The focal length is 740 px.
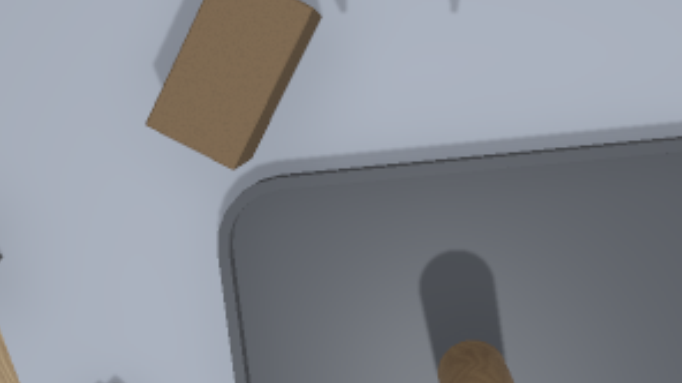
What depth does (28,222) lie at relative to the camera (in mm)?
345

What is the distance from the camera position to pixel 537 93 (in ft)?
1.063

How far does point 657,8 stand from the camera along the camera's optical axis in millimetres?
316

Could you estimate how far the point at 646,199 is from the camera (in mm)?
325

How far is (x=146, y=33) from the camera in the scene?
1.080 feet

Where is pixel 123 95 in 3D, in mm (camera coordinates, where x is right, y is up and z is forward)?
(-97, 42, 334)

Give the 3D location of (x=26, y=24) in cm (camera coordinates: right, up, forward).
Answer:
(-13.8, 7.3, 33.1)

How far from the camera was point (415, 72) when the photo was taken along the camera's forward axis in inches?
12.81

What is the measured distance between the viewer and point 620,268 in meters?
0.331

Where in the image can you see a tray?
[533, 273]

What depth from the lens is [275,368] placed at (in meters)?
0.347

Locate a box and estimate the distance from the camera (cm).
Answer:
(233, 68), 28.7 cm
